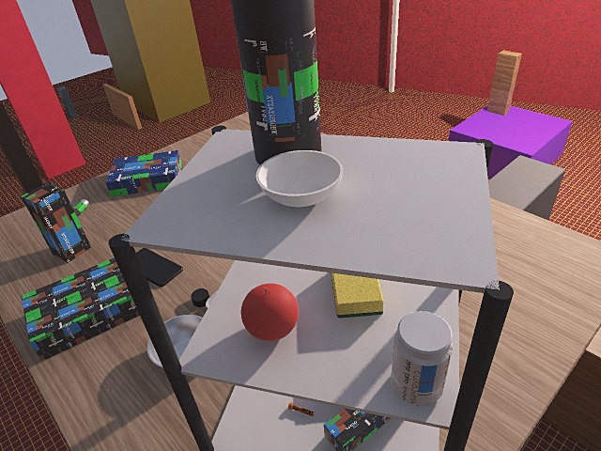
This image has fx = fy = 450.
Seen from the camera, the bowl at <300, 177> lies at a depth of 21 inches.
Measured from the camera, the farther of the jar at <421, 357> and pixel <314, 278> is pixel <314, 278>.
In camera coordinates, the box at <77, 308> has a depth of 38 inches.
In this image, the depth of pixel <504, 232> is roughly 45 inches.
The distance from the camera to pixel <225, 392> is 33 inches.
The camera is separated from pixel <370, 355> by 24 inches.
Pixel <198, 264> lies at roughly 44 inches from the camera.
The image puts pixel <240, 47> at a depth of 19 inches.
